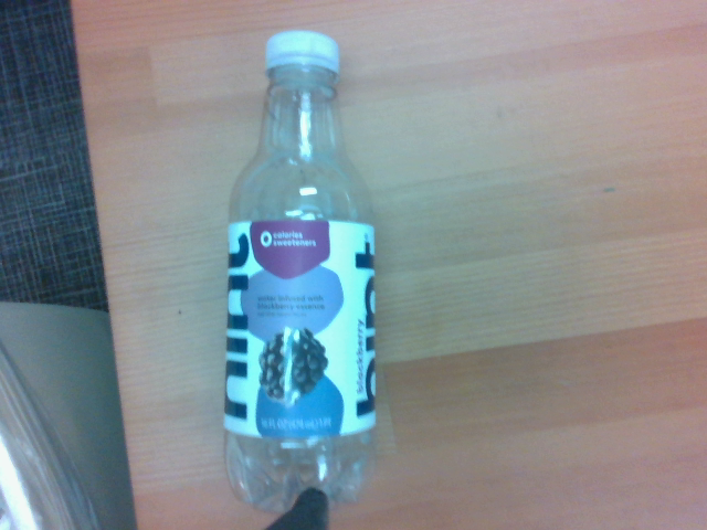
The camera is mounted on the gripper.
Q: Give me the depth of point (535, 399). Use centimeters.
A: 32.4 cm
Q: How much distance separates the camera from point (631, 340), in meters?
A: 0.327 m
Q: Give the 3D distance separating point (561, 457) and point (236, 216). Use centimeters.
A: 19.1 cm
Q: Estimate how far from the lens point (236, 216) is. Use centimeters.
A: 29.1 cm
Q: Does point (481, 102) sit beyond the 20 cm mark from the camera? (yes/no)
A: yes
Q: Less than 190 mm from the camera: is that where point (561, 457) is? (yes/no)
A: no
